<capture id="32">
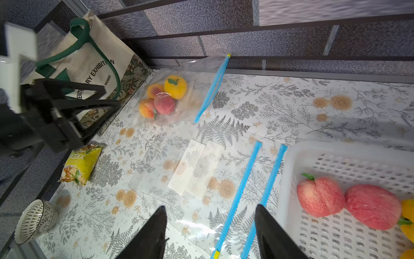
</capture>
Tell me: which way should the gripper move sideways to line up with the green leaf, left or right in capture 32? right
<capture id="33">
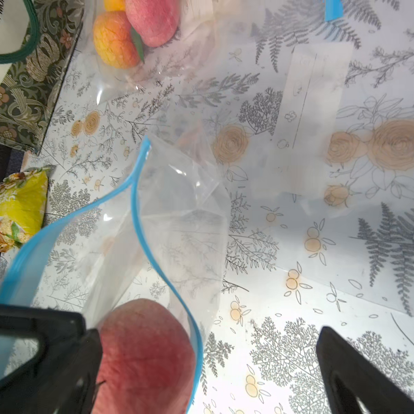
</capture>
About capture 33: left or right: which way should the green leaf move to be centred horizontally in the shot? right
